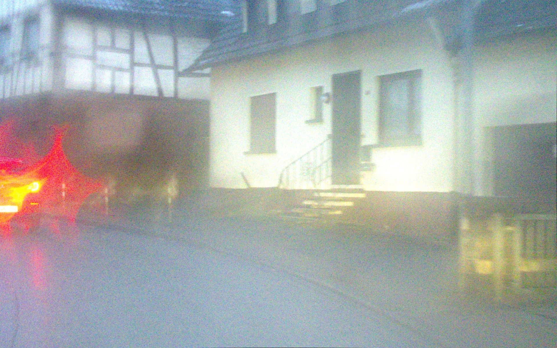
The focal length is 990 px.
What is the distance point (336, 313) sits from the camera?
962cm

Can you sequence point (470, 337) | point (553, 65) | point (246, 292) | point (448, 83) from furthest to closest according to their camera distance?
point (448, 83) → point (553, 65) → point (246, 292) → point (470, 337)

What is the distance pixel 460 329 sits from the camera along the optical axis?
8.45m

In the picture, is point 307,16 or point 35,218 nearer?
point 35,218

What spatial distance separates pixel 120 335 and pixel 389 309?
268 centimetres

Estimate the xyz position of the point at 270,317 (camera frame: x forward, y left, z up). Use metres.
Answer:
(9.35, 0.06, -1.38)

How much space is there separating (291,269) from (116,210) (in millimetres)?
10674

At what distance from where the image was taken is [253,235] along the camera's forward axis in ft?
58.0

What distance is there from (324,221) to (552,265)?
929 centimetres

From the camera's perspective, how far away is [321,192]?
21.3m

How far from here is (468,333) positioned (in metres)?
8.23

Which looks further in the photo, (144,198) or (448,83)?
(144,198)

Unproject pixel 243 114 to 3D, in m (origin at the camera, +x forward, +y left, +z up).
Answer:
(24.88, 0.82, 1.40)

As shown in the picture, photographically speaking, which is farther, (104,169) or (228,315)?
(104,169)

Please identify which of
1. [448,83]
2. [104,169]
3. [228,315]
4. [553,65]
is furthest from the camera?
[104,169]

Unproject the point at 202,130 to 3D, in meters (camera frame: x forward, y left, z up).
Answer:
(27.54, 2.06, 1.11)

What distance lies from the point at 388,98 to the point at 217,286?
28.0 feet

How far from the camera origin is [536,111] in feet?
50.0

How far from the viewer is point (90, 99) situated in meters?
25.9

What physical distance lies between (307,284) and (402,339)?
335cm

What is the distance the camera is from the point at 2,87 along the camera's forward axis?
2939 cm

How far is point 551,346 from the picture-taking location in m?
7.77

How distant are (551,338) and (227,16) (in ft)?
69.5
